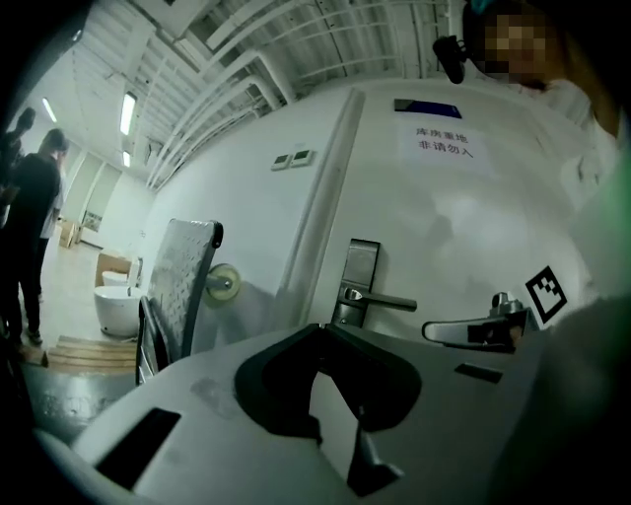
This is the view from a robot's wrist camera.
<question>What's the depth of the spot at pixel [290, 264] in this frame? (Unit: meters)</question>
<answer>0.407 meters.</answer>
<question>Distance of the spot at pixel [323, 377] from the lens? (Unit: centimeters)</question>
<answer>29.2 centimeters.</answer>
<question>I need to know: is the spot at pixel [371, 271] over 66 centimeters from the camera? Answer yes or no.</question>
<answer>No.</answer>
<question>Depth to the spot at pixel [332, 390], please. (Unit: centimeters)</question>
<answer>27.6 centimeters.</answer>
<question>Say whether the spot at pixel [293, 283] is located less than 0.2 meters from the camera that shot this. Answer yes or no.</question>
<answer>No.</answer>
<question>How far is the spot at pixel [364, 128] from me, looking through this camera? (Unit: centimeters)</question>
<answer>45.0 centimeters.</answer>
